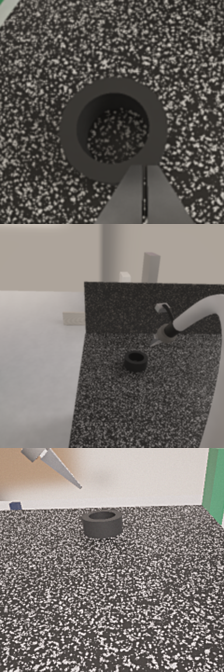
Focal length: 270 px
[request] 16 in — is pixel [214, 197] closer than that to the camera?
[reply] Yes
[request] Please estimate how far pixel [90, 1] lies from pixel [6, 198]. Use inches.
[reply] 12.4
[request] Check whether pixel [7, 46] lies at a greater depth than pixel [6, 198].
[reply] Yes
